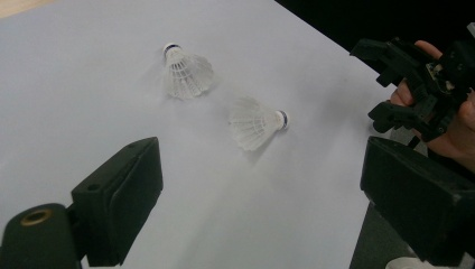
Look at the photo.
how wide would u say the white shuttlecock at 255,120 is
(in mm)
58 millimeters
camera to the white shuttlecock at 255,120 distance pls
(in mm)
326 millimeters
